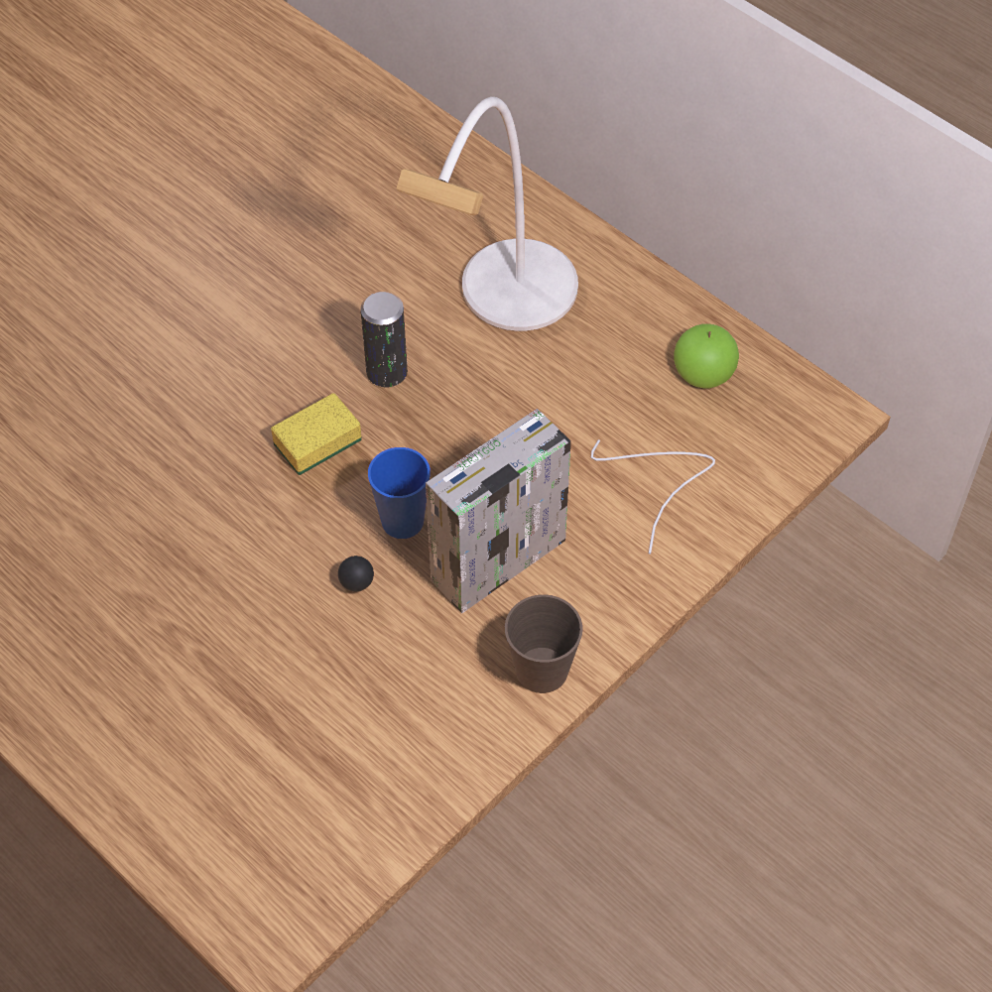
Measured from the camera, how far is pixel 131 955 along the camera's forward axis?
2.697 meters

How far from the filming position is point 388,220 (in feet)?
8.395

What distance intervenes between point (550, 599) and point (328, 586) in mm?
286

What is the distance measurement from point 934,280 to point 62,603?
4.241ft

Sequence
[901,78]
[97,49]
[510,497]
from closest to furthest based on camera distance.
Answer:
[510,497]
[97,49]
[901,78]

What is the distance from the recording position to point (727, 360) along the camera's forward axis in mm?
2344

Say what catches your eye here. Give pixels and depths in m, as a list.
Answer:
- can (384, 339): 2.311 m
- sponge (316, 434): 2.310 m

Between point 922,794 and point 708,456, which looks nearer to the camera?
point 708,456

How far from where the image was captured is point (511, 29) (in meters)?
3.007

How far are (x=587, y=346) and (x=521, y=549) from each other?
36.2 cm

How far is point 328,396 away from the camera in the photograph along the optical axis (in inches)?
92.25

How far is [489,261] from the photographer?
249.3cm

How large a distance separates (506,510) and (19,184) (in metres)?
0.951

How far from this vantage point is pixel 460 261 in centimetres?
251.7

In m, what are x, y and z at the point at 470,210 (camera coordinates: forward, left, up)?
(2.019, 0.027, 0.308)

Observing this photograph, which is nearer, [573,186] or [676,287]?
[676,287]

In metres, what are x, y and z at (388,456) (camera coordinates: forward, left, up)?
(2.219, 0.128, 0.047)

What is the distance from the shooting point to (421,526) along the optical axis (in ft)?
7.431
